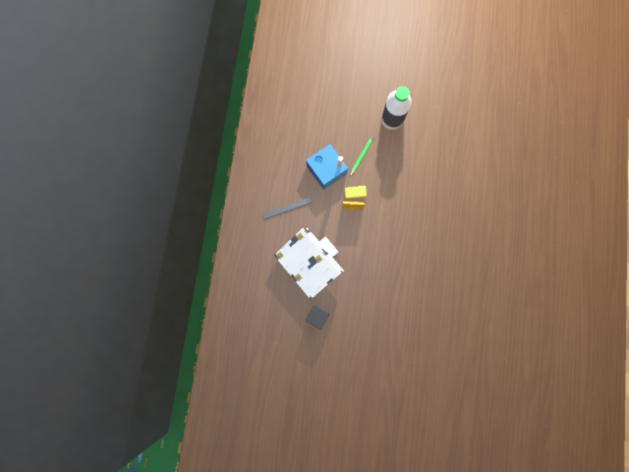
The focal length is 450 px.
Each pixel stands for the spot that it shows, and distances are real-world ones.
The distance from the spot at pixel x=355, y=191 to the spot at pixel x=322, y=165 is 100 mm.
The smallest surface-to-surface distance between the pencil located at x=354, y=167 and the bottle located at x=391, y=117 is 39 mm.
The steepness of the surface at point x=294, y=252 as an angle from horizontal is 23°.
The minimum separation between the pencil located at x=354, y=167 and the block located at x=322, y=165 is 9 mm.
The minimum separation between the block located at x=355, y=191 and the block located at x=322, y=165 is 27 mm.
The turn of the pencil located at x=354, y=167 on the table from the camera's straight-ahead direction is 31°.
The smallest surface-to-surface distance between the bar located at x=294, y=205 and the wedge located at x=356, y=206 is 76 mm.
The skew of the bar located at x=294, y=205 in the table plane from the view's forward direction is 72°.
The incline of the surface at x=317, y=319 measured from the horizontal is 0°.
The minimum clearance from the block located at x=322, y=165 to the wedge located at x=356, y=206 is 50 mm.
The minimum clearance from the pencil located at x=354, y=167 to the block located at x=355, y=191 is 33 mm.
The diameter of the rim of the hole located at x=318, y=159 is 20 mm.
